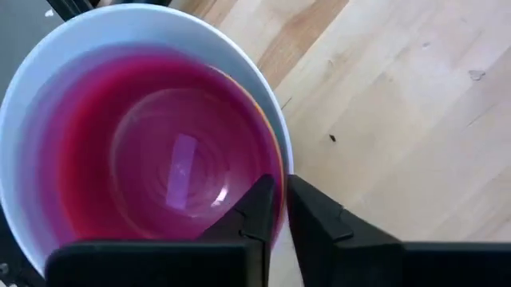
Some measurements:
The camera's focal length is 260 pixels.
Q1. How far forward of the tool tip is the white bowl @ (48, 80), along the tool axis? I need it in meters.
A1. About 0.024 meters along the axis.

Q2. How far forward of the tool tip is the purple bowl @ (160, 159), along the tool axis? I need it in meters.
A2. About 0.046 meters along the axis.

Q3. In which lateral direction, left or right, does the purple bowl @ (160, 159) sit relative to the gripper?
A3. I'd say left.

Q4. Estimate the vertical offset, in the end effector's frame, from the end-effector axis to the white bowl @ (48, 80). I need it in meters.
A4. It's 0.044 meters up in the gripper's frame.

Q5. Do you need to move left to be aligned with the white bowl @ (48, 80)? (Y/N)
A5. Y.

